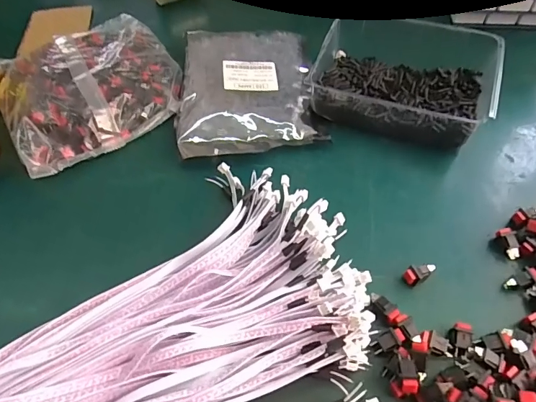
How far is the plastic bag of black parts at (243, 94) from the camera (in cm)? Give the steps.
Edges: (175, 137), (330, 137)
Physical span: about 17.9 cm
Span in the image = 330 - 175 = 155 px
Focal length: about 410 px
Distance = focal length * physical span / span in the image = 410 * 17.9 / 155 = 47.3 cm
